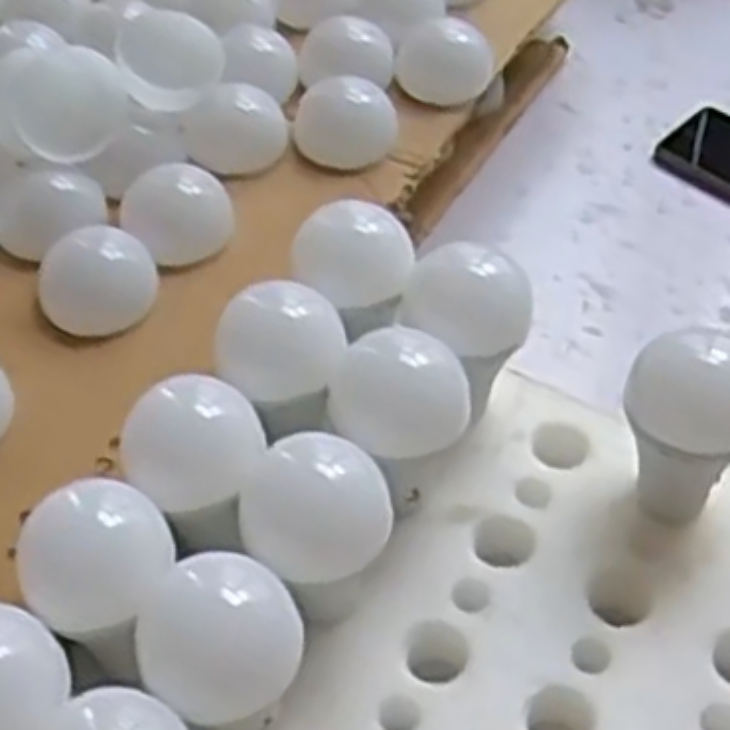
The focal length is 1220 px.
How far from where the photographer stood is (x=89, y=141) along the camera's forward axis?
735mm

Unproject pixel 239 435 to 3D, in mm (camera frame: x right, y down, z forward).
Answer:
(-57, 32, 561)

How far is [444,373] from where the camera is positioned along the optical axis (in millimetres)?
583

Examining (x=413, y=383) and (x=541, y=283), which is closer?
(x=413, y=383)

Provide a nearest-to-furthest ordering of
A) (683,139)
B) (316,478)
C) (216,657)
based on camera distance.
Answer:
(216,657), (316,478), (683,139)

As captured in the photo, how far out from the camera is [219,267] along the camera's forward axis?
706mm

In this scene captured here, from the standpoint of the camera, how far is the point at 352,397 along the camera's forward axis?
1.855 ft

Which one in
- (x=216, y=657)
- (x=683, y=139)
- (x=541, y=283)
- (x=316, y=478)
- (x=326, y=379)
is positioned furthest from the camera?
(x=683, y=139)

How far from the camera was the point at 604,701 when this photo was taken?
0.567 metres

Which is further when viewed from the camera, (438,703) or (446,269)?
(446,269)

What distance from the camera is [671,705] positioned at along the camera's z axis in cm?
56.7

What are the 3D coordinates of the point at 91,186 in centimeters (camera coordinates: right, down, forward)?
(-16.6, -10.8, 72.9)

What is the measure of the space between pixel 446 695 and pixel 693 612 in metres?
0.126

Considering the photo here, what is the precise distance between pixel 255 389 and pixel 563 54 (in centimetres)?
56.3

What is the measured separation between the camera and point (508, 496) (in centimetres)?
63.7

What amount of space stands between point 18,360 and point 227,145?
8.34 inches

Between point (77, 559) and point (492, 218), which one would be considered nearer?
point (77, 559)

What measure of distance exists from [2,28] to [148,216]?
0.789 ft

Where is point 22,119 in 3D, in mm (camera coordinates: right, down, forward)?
(-205, -147, 715)

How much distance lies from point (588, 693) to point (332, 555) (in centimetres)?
13.8

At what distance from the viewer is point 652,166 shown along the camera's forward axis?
93.6 cm

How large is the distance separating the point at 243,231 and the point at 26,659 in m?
0.308

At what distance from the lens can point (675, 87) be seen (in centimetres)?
100.2
